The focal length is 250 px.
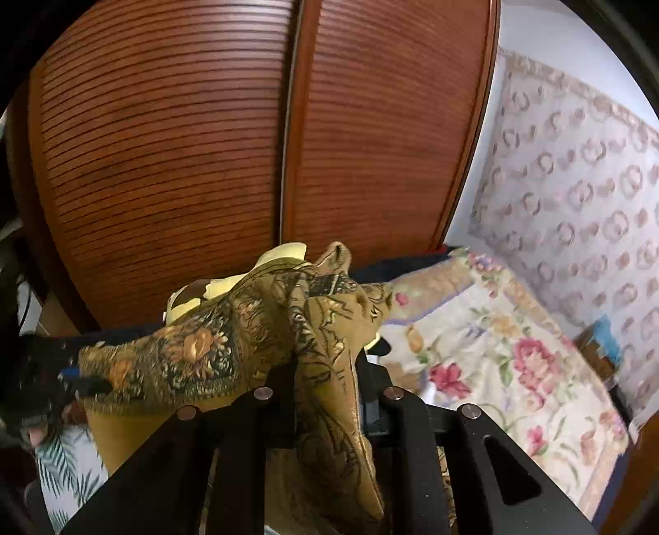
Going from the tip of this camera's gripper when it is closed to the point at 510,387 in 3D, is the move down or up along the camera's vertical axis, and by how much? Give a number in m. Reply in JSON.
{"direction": "down", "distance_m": 0.315}

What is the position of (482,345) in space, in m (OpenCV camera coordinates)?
(0.528, 0.221, 0.796)

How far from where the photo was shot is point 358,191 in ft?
2.77

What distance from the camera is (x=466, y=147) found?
37.08 inches

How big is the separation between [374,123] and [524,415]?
104.6cm

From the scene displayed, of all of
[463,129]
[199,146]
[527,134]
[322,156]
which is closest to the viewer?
[199,146]

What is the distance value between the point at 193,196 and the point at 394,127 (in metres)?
0.64

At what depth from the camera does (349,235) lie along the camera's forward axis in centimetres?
95.8

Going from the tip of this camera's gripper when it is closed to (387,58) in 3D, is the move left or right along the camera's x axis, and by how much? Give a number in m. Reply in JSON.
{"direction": "right", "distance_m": 0.163}

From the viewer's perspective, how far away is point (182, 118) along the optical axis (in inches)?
17.65

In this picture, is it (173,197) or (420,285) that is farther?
(420,285)

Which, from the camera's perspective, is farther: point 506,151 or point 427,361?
point 506,151

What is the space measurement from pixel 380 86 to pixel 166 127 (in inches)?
23.02

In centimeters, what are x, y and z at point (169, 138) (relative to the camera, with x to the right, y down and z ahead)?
(-37.4, -33.6, 46.2)

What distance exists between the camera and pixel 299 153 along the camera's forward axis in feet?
2.15

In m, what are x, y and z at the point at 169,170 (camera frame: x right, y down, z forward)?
(-0.390, -0.273, 0.515)

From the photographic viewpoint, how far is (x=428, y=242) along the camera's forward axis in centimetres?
126.0

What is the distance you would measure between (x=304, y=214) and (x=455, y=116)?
0.71m

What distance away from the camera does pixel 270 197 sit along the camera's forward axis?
2.360 ft

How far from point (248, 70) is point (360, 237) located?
0.70 meters

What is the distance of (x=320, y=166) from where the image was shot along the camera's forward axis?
71.3cm

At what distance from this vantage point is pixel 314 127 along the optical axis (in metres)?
0.62

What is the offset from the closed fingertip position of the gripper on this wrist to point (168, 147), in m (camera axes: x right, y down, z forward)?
(-0.380, -0.353, 0.346)

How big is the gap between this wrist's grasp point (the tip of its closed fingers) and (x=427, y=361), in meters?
0.68

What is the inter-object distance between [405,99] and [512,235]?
4.606 feet

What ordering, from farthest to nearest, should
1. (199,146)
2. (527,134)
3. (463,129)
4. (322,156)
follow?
(527,134)
(463,129)
(322,156)
(199,146)

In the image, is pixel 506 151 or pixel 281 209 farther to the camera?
pixel 506 151
